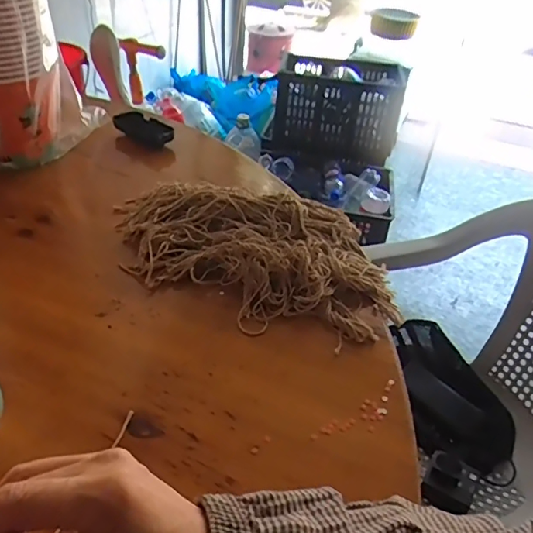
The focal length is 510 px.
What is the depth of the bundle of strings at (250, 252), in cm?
59.6
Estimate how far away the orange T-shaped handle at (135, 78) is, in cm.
153.0
